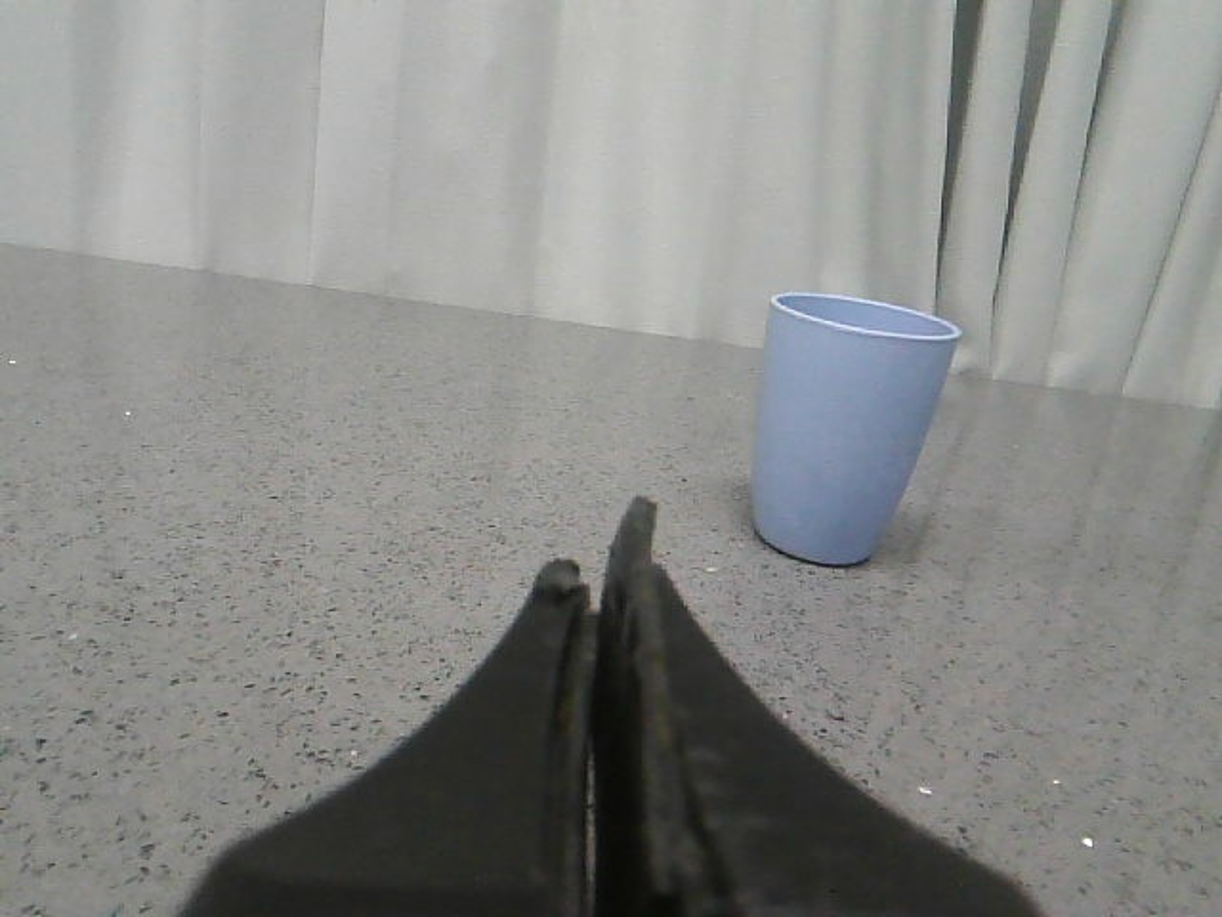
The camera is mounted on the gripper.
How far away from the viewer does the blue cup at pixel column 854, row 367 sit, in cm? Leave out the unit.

36.3

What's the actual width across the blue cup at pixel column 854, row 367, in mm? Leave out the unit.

67

